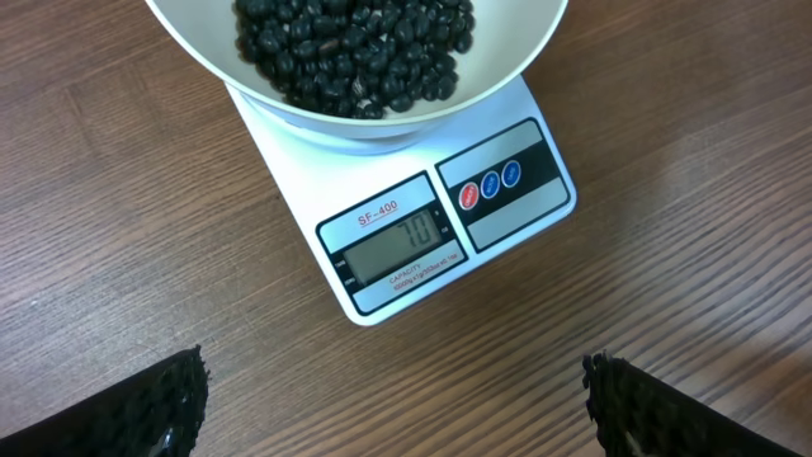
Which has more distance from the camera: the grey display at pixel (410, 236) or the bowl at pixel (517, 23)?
The grey display

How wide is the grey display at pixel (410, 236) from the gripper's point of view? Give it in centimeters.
1.9 cm

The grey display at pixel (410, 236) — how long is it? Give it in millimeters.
51 mm

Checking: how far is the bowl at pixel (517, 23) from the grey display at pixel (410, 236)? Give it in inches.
4.5 in

